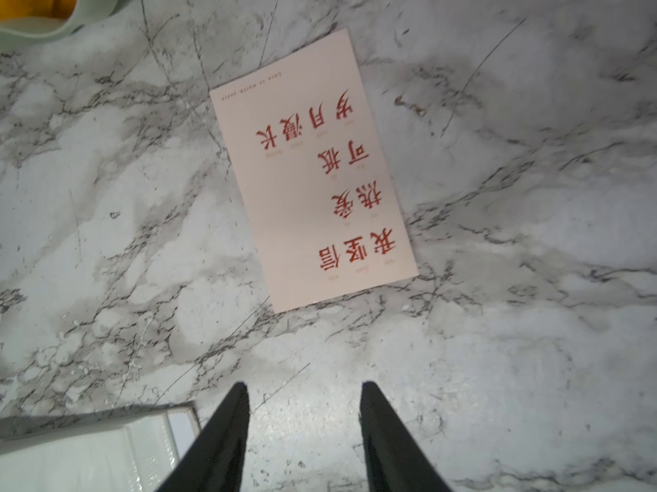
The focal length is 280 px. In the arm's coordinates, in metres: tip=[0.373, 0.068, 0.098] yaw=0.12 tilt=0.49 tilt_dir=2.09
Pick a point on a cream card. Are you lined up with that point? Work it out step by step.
Cream card: at (314, 173)
Where the gripper would land: (335, 325)
Offset right in the image ≈ -0.014 m
Offset up in the image ≈ 0.091 m
Image right, in the arm's axes = (cos(yaw), sin(yaw)) = (cos(0.12), sin(0.12)) = (0.993, 0.120)
Image up, in the arm's axes = (-sin(yaw), cos(yaw)) = (-0.120, 0.993)
Move = offset right * image right + offset up * image up = -0.014 * (0.993, 0.120) + 0.091 * (-0.120, 0.993) = (-0.025, 0.089) m
New position = tip + move = (0.373, 0.068) + (-0.025, 0.089) = (0.348, 0.157) m
Distance to move = sqrt((-0.025)^2 + 0.089^2) = 0.092 m
Lined up (within 0.02 m)? 0.092 >= 0.02, so no
